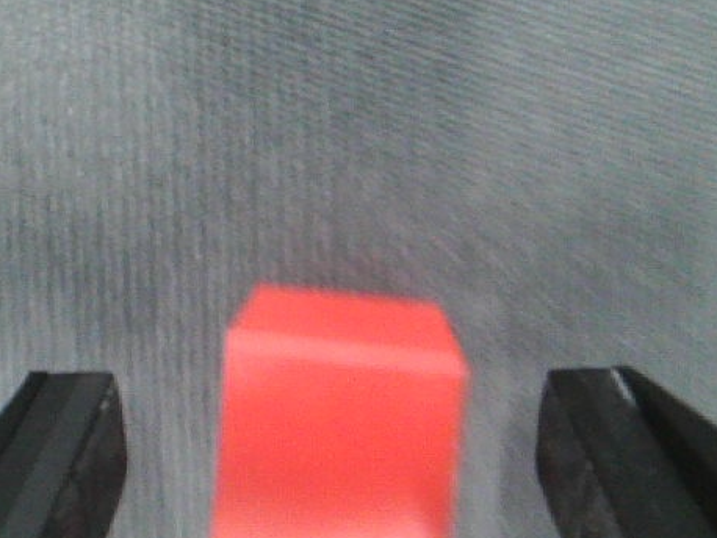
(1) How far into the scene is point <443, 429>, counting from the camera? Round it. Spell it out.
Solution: eleven centimetres
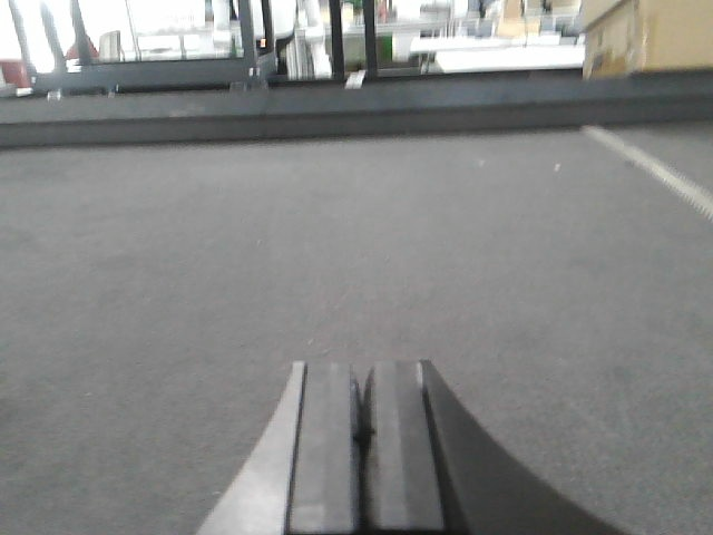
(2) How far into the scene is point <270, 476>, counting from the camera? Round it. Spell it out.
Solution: eight centimetres
